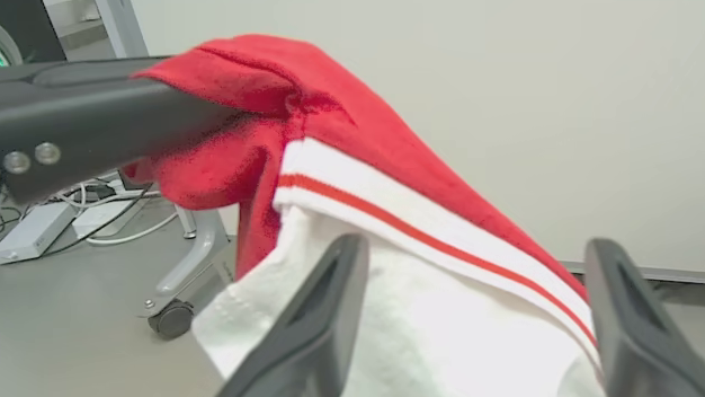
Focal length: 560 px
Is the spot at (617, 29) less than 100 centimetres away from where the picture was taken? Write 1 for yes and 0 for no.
1
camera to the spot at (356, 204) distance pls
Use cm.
13.1 centimetres
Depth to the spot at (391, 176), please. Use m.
0.135 metres
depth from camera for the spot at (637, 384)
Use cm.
7.0 centimetres
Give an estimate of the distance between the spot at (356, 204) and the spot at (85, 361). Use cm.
95.0 centimetres
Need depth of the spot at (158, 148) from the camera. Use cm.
14.6 centimetres
